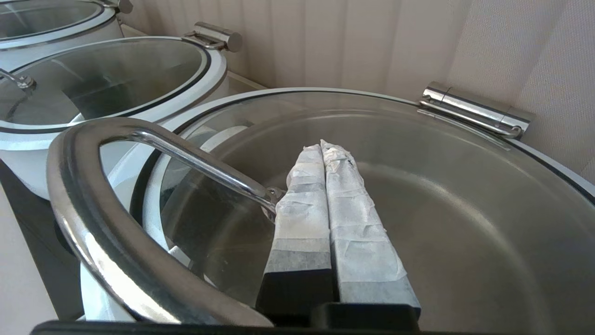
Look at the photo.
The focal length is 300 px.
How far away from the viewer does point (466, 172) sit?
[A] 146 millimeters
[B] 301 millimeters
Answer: [B]
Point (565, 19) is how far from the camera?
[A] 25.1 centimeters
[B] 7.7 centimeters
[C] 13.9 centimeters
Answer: [A]
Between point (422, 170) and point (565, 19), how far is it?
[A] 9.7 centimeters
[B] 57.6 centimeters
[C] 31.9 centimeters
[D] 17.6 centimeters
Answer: [D]
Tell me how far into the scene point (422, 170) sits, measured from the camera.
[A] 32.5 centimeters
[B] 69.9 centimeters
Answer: [A]
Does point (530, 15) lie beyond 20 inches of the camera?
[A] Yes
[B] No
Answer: [B]
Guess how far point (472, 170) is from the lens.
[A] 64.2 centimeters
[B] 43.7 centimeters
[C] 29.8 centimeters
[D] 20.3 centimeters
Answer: [C]
